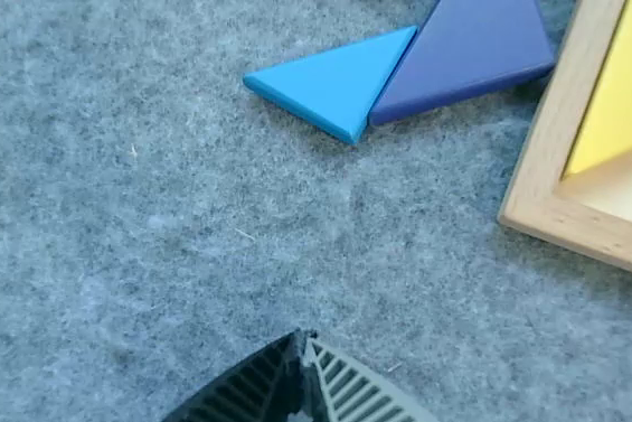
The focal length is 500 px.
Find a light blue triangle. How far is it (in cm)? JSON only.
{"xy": [331, 84], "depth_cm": 12.7}
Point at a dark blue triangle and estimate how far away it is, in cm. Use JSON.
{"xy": [471, 50], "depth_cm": 12.5}
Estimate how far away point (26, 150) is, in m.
0.146
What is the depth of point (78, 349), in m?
0.141
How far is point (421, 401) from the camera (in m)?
0.128
